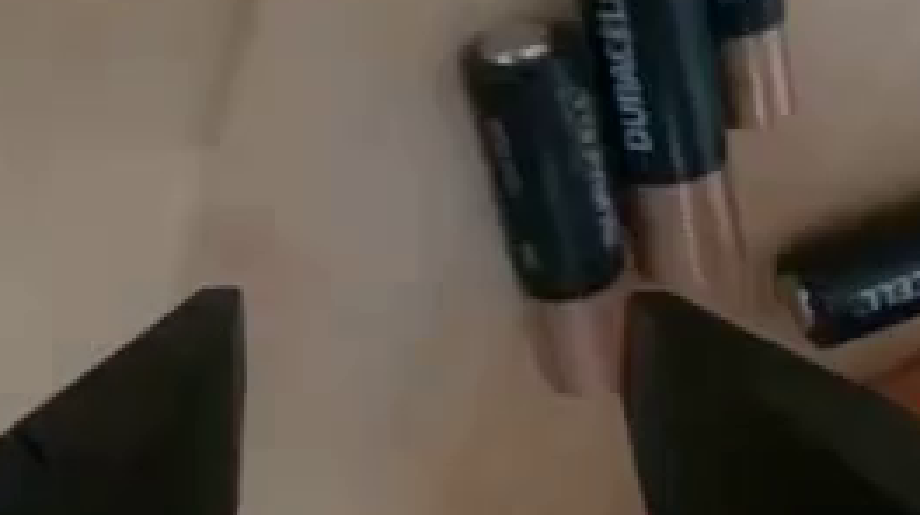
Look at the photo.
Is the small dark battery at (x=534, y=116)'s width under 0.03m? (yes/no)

yes

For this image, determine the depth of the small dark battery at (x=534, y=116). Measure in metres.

0.134m

